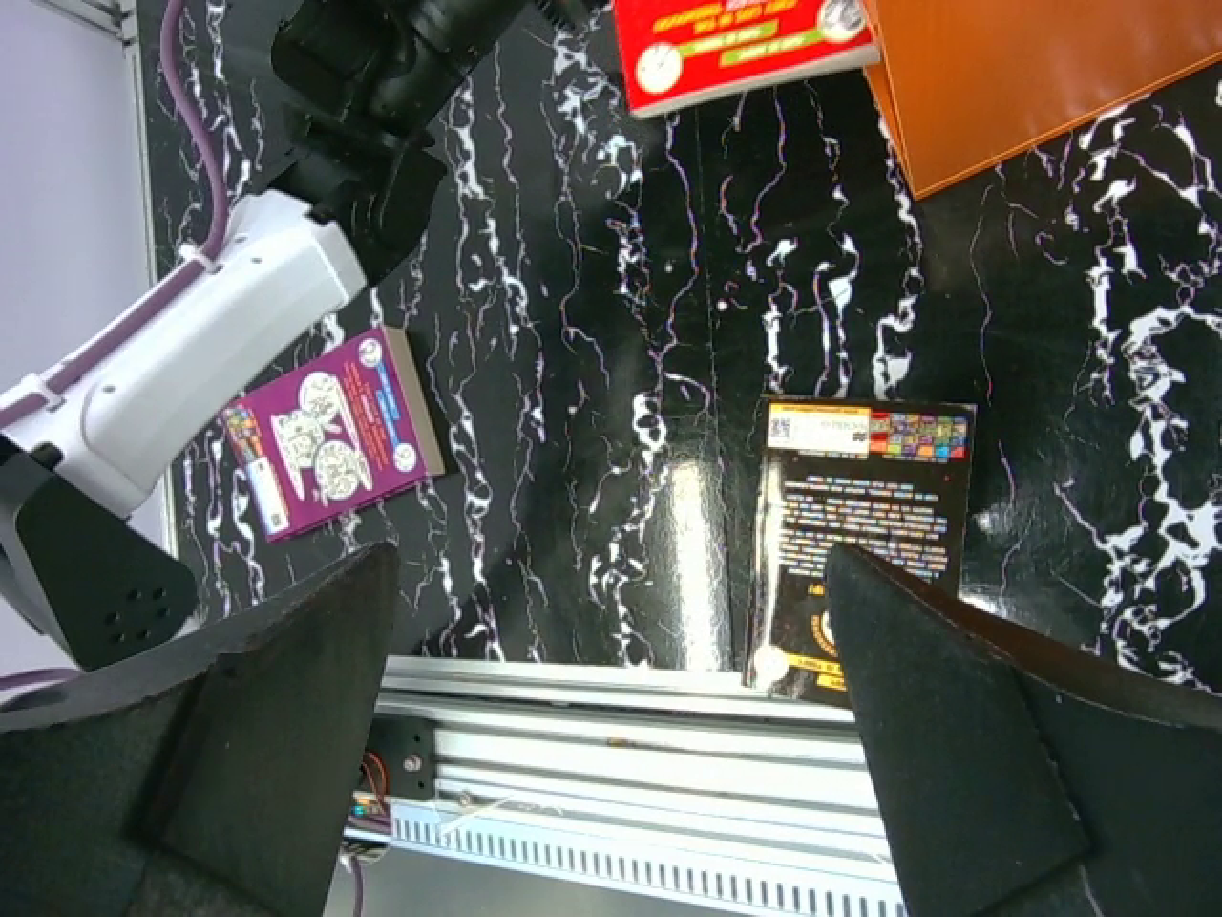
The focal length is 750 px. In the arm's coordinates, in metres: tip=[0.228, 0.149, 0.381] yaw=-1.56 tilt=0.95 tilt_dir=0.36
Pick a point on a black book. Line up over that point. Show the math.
Black book: at (871, 476)
Going straight down, the gripper lands at: (864, 497)
Offset right in the picture: about 0.004 m
Offset up in the picture: about 0.013 m
Picture right, in the arm's axes = (cos(yaw), sin(yaw)) = (cos(-1.56), sin(-1.56)) = (0.011, -1.000)
Picture up, in the arm's axes = (-sin(yaw), cos(yaw)) = (1.000, 0.011)
Move = offset right * picture right + offset up * picture up = 0.004 * (0.011, -1.000) + 0.013 * (1.000, 0.011) = (0.013, -0.004) m
Target = tip + move = (0.228, 0.149) + (0.013, -0.004) = (0.241, 0.145) m
Length of the move = sqrt(0.013^2 + (-0.004)^2) = 0.014 m
Lined up before the move (within 0.02 m)? 0.014 < 0.02, so yes
